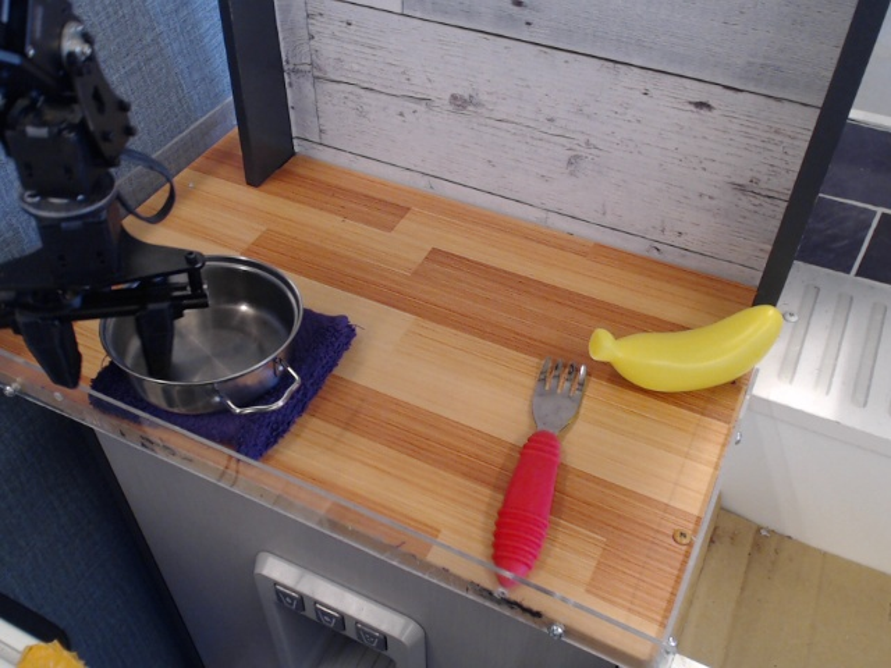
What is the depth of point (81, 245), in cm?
37.1
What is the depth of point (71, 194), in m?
0.35
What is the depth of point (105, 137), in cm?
34.6
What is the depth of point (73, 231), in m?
0.36
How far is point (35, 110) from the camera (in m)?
0.34
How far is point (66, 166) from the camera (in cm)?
34.2
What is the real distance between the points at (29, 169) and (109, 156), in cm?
3.1
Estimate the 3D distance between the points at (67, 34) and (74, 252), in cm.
10.0
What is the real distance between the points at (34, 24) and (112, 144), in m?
0.07
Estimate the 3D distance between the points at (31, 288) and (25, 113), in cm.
8.2
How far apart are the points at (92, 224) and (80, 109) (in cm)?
5.7
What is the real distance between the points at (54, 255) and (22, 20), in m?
0.12
